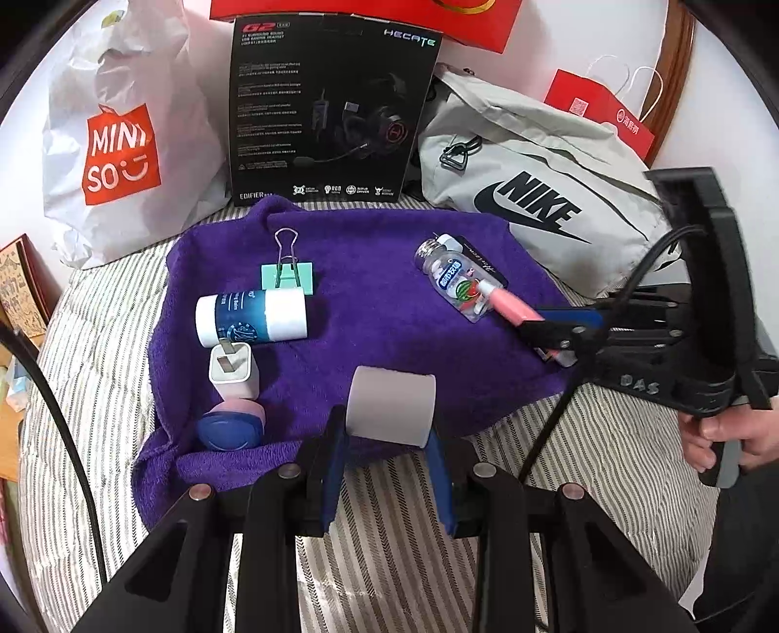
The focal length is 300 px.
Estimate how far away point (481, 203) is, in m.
0.321
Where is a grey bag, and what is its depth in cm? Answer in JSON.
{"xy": [541, 185], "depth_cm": 27.6}
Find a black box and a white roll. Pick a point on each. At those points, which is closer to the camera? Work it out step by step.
Black box: at (326, 107), depth ≈ 24.0 cm
White roll: at (391, 407), depth ≈ 10.6 cm
Depths: 10.6 < 24.0
Closer: white roll
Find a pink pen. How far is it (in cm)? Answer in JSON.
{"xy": [509, 307], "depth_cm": 19.9}
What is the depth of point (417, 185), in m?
0.391
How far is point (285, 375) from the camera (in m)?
0.191
